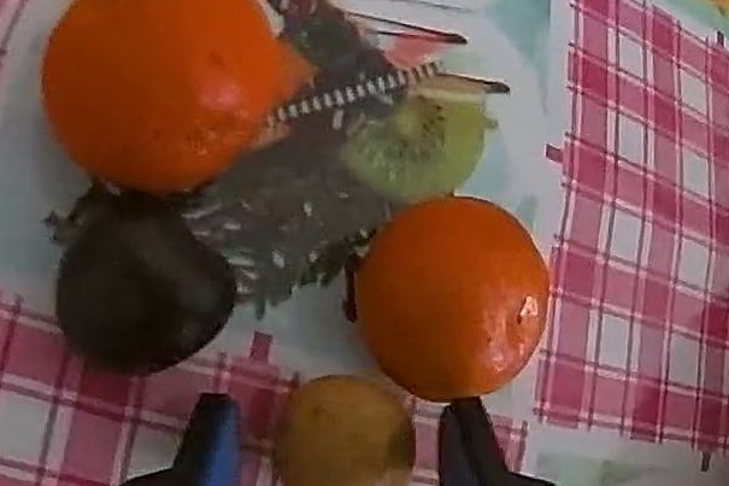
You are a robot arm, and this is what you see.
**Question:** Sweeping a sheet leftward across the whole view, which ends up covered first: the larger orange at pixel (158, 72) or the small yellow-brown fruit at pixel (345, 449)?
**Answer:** the small yellow-brown fruit

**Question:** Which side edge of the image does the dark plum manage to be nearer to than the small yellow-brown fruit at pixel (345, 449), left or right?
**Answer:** left

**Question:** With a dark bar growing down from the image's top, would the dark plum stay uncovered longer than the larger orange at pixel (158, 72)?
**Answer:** yes

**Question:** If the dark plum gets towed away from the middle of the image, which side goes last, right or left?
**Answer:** right

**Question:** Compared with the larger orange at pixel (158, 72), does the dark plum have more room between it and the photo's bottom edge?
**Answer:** no

